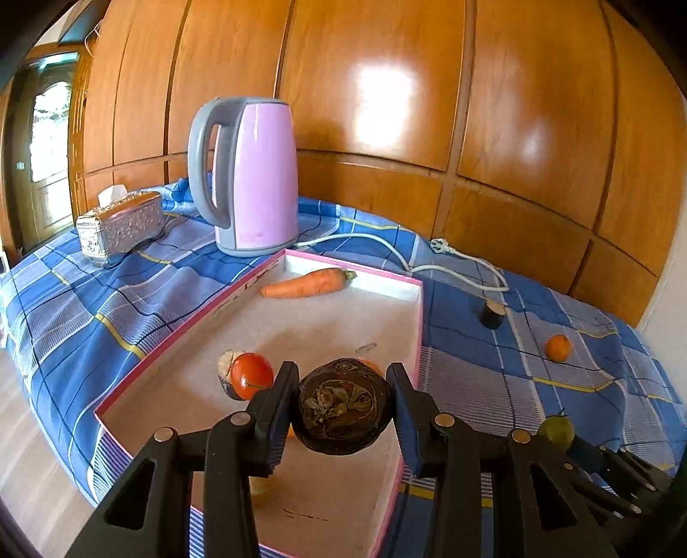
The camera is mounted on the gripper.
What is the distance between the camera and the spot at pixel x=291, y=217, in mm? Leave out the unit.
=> 404
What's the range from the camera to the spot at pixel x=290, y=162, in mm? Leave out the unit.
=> 355
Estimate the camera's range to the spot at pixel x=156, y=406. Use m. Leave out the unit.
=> 0.152
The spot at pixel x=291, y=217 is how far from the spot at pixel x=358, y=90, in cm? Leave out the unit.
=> 30.9
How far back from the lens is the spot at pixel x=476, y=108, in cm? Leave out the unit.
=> 36.0
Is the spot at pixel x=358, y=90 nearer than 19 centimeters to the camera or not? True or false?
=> False.
